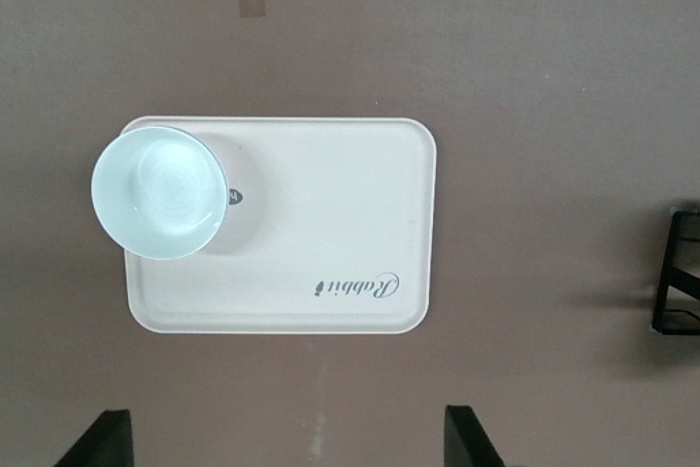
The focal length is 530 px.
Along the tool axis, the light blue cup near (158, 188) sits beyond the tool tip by 0.350 meters.
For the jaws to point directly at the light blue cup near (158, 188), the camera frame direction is up.
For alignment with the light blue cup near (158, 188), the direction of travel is left.
